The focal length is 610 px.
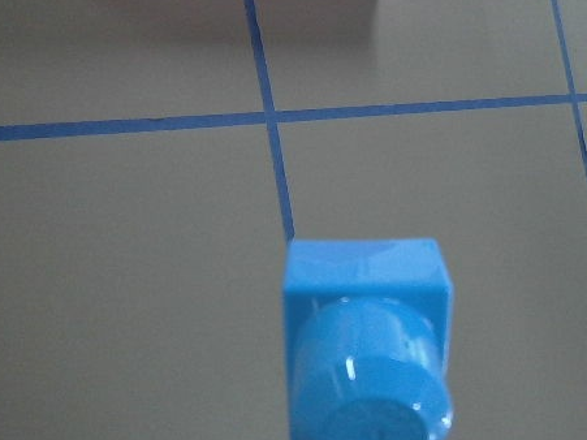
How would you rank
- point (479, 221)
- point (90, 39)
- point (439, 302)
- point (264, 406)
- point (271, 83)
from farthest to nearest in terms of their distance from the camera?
point (479, 221)
point (271, 83)
point (264, 406)
point (90, 39)
point (439, 302)

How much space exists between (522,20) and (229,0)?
13.88 inches

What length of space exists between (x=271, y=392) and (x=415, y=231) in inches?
7.78

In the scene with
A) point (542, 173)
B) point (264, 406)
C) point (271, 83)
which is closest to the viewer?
point (264, 406)

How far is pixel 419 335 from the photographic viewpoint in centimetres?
12.1

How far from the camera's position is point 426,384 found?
112 mm

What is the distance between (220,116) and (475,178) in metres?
0.273

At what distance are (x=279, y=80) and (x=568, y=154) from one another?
365 millimetres

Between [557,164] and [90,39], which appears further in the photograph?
[557,164]

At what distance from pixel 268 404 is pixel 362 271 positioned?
1.213 feet

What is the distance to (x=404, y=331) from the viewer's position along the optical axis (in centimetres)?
12.0

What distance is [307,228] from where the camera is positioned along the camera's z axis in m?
0.507

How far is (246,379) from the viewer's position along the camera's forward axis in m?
0.469

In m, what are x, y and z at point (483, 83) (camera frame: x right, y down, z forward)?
(0.199, -0.142, 0.621)

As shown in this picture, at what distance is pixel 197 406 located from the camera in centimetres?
45.0

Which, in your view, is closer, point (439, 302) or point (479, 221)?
point (439, 302)

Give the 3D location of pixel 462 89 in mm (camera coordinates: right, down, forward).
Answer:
(172, -133, 606)

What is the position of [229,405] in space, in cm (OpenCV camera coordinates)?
(-4.7, 13.9, 46.1)

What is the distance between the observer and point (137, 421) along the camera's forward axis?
430 millimetres

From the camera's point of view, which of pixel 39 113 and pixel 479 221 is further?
pixel 479 221

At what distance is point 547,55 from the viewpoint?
26.52 inches

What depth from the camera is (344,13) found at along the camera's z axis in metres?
0.547

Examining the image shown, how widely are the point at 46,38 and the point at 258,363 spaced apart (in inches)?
11.18
